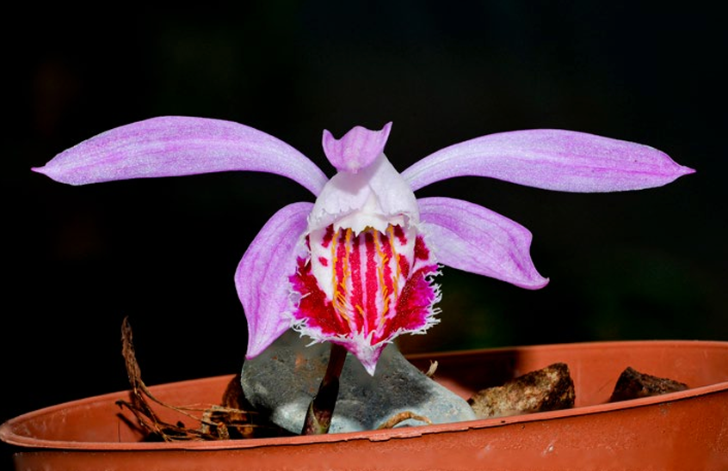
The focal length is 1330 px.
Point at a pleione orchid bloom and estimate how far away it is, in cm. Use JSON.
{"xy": [364, 214], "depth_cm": 15.5}
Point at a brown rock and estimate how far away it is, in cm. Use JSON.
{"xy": [527, 394], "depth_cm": 18.6}
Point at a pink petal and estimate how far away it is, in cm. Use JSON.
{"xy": [181, 152], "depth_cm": 15.8}
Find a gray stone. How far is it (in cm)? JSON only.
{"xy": [356, 391], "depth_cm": 17.7}
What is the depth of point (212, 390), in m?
0.197
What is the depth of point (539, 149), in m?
0.162
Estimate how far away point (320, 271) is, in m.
0.156
